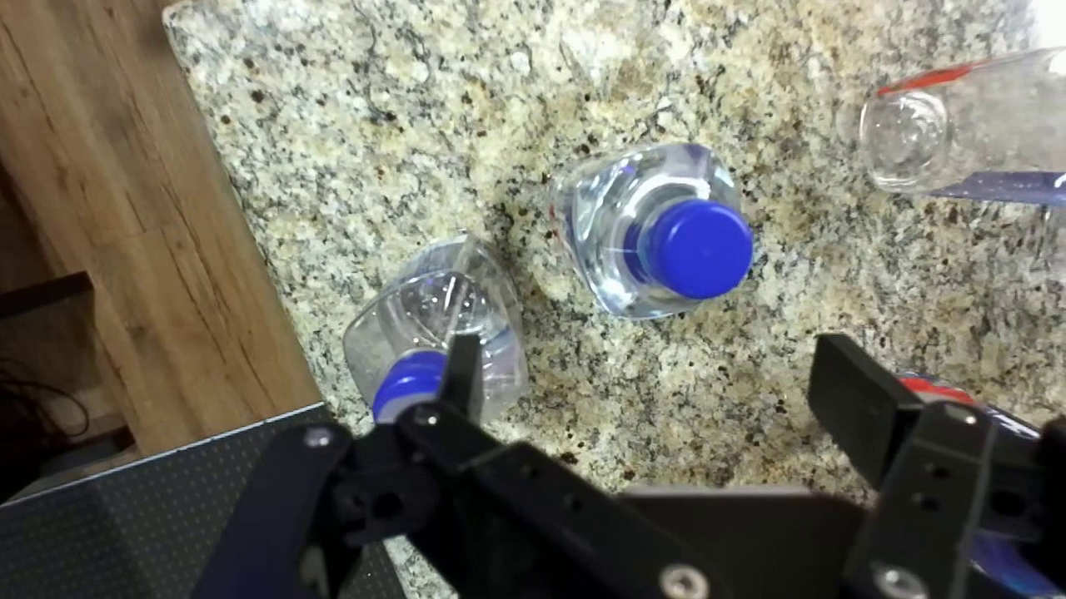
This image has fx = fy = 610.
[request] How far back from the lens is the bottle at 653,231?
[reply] 7.6 inches
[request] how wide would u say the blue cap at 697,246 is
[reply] 1.3 inches
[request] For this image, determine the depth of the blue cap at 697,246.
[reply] 7.3 inches
